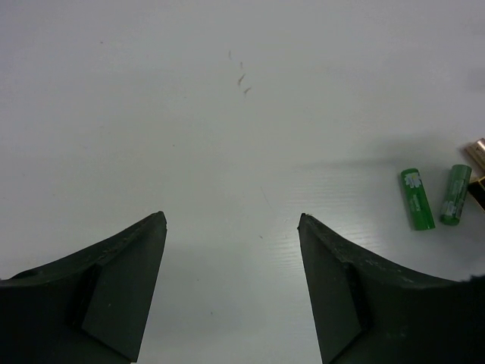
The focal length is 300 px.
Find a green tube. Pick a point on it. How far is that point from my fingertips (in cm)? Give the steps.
Where the fingertips would meet: at (231, 219), depth ≈ 14.9 cm
Green tube: at (421, 216), depth ≈ 31.4 cm
Forward = object depth − fingertip depth = 31.4 − 14.9 = 16.5 cm
Right of the fingertips ≈ 19.5 cm
Down from the fingertips ≈ 1.8 cm
Distance = √(forward² + right² + down²) = √(16.5² + 19.5² + 1.8²) = 25.6 cm
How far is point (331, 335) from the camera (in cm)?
9.6
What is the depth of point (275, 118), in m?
0.360
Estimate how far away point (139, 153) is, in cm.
34.9
